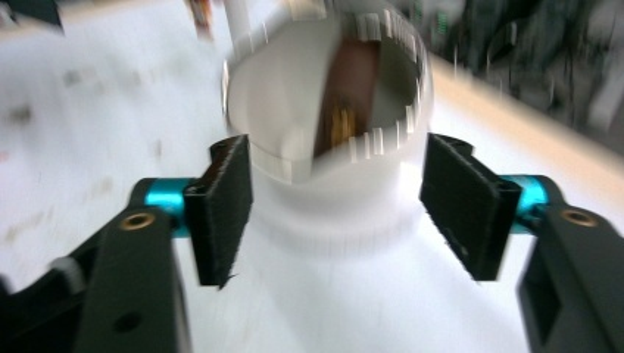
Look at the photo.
Estimate how far from the lens the blurred pod at (295, 111) is. ~0.261m.
Estimate how far from the lens the surface at (34, 183) is. ~0.261m.
Estimate how far from the lens the surface at (165, 234) is. ~0.064m.
Estimate how far from the lens the surface at (384, 243) is. ~0.223m.
Estimate how far from the lens the surface at (169, 118) is. ~0.307m.
Estimate how far from the lens the surface at (381, 339) is. ~0.185m.
Of the two, the surface at (137, 131) and the surface at (174, 41), which one is farther back? The surface at (174, 41).
What's the 3D distance the surface at (384, 243) to the blurred pod at (295, 111)? ~0.125m.
